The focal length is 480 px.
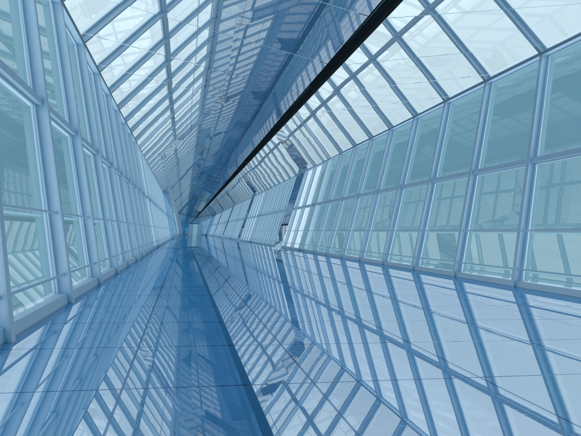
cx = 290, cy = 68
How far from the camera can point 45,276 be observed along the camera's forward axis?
673 inches

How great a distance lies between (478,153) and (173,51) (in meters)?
7.33

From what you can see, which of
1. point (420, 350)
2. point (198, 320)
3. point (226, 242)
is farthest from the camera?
point (226, 242)

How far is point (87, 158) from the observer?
61.6 ft

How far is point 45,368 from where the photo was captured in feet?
9.11

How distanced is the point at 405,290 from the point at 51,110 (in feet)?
18.8

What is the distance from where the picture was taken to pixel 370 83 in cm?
1006

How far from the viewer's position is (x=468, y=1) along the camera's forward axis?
639cm

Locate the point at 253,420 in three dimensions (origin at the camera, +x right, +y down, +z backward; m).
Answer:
(-0.16, 1.53, -2.09)

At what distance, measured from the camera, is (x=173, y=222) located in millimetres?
22877

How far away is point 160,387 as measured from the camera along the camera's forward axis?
2.50 m

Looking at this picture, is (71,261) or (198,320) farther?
(71,261)

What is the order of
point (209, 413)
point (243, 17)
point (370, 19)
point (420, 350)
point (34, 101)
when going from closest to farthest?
point (209, 413) < point (420, 350) < point (34, 101) < point (370, 19) < point (243, 17)

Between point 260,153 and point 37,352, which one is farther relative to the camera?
point 260,153

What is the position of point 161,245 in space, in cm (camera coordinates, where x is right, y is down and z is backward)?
(-603, 829, -2246)

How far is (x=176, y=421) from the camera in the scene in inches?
81.0

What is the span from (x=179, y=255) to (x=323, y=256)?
5540 millimetres

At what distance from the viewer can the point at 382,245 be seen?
3191cm

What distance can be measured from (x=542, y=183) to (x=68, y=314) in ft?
145

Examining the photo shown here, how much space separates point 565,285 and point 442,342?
4354cm

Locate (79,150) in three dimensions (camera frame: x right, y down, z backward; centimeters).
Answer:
(-335, 131, -762)

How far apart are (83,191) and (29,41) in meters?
2.65

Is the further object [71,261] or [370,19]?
[71,261]
